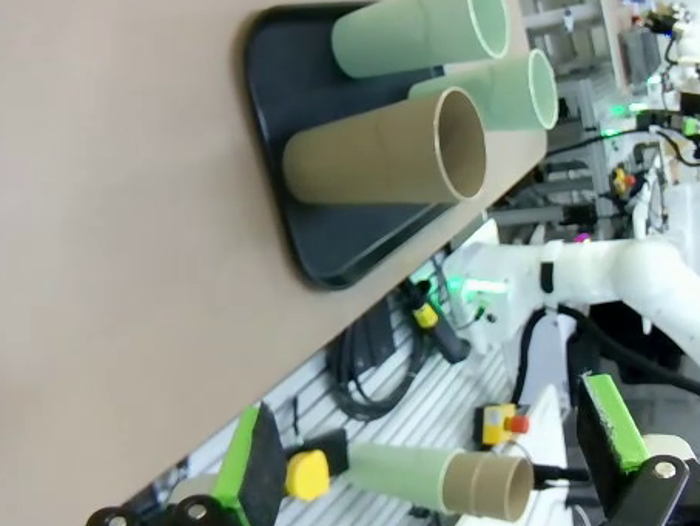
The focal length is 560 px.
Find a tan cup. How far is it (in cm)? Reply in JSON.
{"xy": [412, 150], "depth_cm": 39.2}
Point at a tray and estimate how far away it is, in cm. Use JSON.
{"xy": [299, 90], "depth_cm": 50.3}
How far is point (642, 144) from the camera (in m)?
2.457
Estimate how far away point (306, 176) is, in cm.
46.0
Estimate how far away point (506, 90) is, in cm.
57.0
